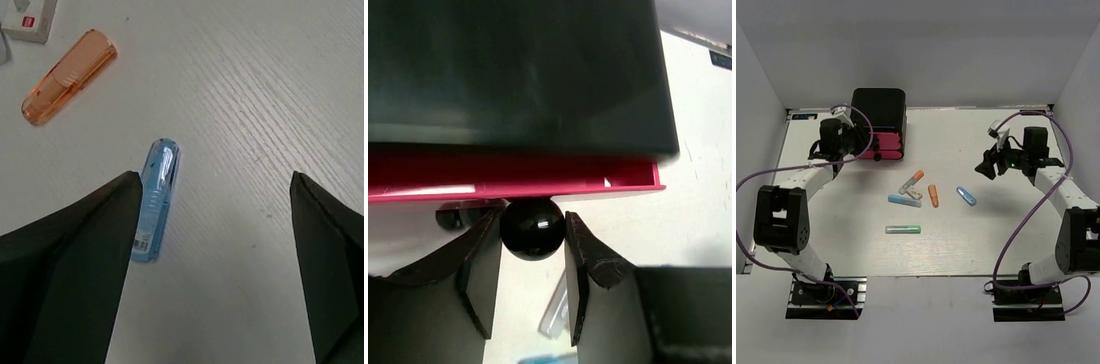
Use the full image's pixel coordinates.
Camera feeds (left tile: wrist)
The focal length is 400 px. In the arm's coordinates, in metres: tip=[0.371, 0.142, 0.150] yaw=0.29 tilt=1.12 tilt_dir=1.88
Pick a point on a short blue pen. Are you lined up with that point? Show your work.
Short blue pen: at (156, 199)
Where the gripper would land if lowered straight down: (228, 205)
Offset right in the image: about -0.050 m
Offset up in the image: about 0.003 m
Image right, in the arm's axes = (cos(yaw), sin(yaw)) = (cos(0.29), sin(0.29)) = (0.958, 0.286)
Image up, in the arm's axes = (-sin(yaw), cos(yaw)) = (-0.286, 0.958)
Move = offset right * image right + offset up * image up = -0.050 * (0.958, 0.286) + 0.003 * (-0.286, 0.958) = (-0.049, -0.011) m
Target = tip + move = (0.371, 0.142) + (-0.049, -0.011) = (0.322, 0.131) m
Length of the move = sqrt((-0.049)^2 + (-0.011)^2) = 0.050 m
Lined up (within 0.02 m)? 0.050 >= 0.02, so no
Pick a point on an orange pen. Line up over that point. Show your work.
Orange pen: at (70, 77)
Where the gripper would land if lowered straight down: (228, 205)
Offset right in the image: about -0.119 m
Offset up in the image: about 0.092 m
Image right, in the arm's axes = (cos(yaw), sin(yaw)) = (cos(0.29), sin(0.29)) = (0.958, 0.286)
Image up, in the arm's axes = (-sin(yaw), cos(yaw)) = (-0.286, 0.958)
Move = offset right * image right + offset up * image up = -0.119 * (0.958, 0.286) + 0.092 * (-0.286, 0.958) = (-0.140, 0.054) m
Target = tip + move = (0.371, 0.142) + (-0.140, 0.054) = (0.231, 0.196) m
Length of the move = sqrt((-0.140)^2 + 0.054^2) = 0.150 m
Lined up already (within 0.02 m)? 0.150 >= 0.02, so no
